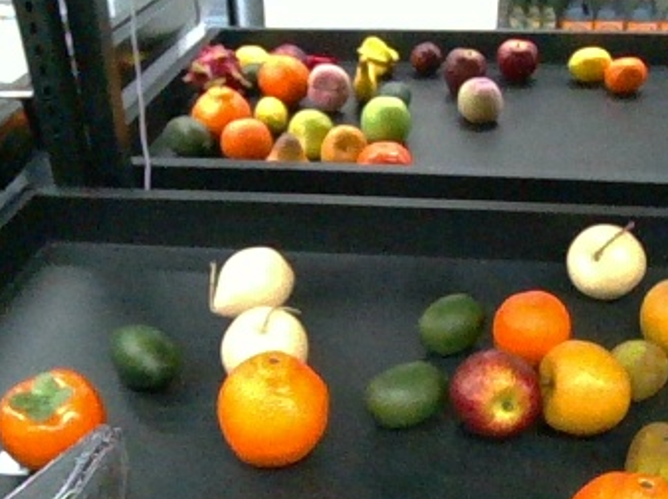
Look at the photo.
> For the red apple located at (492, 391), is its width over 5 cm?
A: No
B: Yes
B: Yes
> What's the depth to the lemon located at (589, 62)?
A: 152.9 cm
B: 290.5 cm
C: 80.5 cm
A: 152.9 cm
